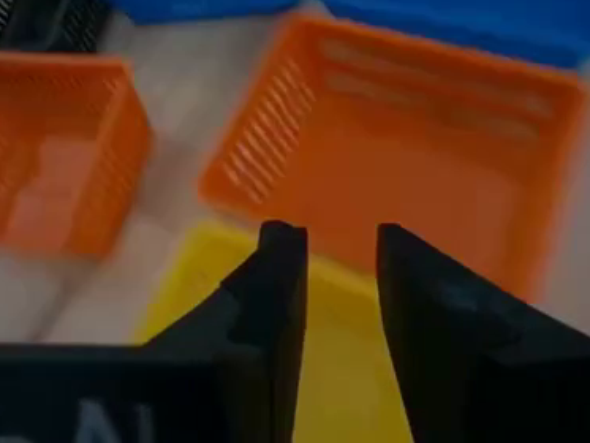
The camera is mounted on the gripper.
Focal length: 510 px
Query: With columns numbered from the left edge, is the column shift that would bring the orange basket located at column 8, row 163 to the centre positive or negative?
(a) negative (b) positive
Result: b
Query: After a pan to centre the black basket located at column 11, row 7 that goes twice as far as needed, on which side of centre does the black basket located at column 11, row 7 end up, right or left?
(a) right (b) left
Result: a
